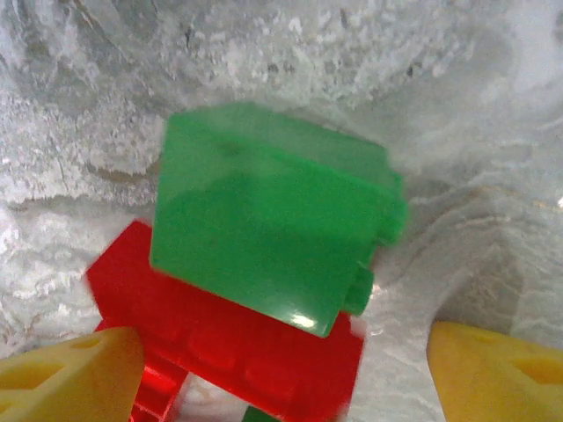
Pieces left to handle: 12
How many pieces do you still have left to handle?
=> I have 12 pieces left to handle.
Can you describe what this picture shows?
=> A green toy brick sits above red toy bricks on a grey, marbled surface, with two yellow gripper fingers at the lower left and right edges.
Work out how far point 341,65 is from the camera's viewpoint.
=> Roughly 7.6 centimeters.
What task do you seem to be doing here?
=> Picking up or stacking toy bricks
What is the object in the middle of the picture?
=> A green toy brick
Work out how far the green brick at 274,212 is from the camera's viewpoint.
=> Roughly 6.1 centimeters.
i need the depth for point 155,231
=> Roughly 7.0 centimeters.
